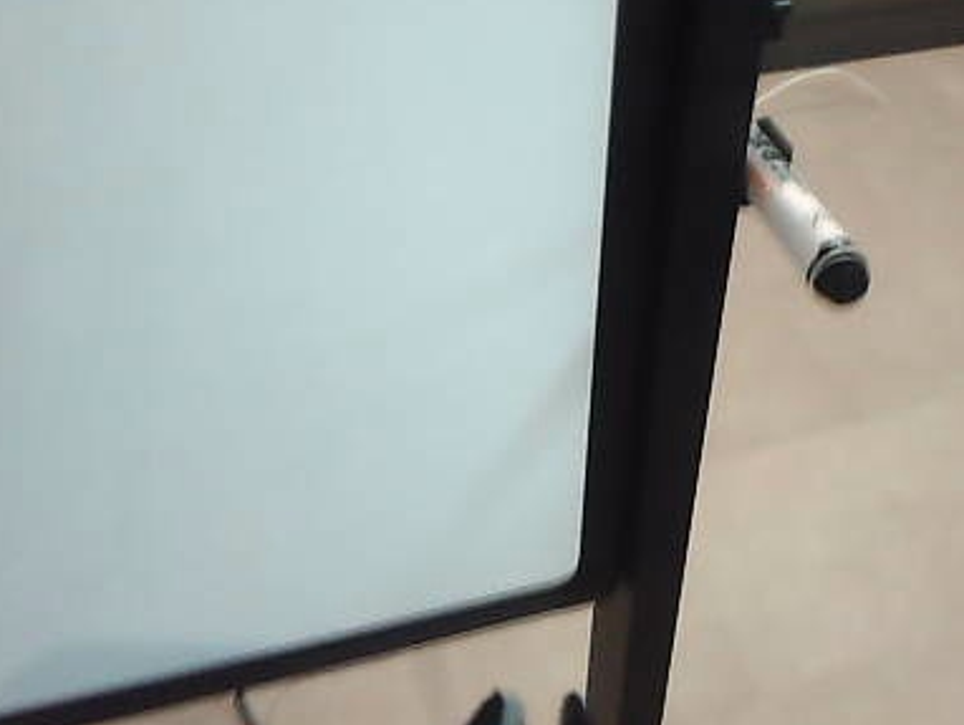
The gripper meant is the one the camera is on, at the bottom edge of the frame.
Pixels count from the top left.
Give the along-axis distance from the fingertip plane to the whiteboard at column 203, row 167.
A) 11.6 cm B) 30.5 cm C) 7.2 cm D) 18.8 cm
D)
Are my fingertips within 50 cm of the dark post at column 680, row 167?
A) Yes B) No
A)
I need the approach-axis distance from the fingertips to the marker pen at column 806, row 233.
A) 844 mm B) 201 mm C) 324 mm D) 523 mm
B)
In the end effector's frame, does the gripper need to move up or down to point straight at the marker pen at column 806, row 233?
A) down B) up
A)
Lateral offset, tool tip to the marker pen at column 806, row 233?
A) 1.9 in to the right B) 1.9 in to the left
A)
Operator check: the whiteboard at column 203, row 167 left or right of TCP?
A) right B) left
B)
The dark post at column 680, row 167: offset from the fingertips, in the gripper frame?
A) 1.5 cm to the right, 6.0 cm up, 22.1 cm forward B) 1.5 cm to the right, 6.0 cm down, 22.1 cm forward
B)
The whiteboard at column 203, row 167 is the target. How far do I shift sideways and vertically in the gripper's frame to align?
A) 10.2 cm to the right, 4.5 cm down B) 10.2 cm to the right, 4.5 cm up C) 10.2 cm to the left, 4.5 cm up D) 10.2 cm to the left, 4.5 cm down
D)
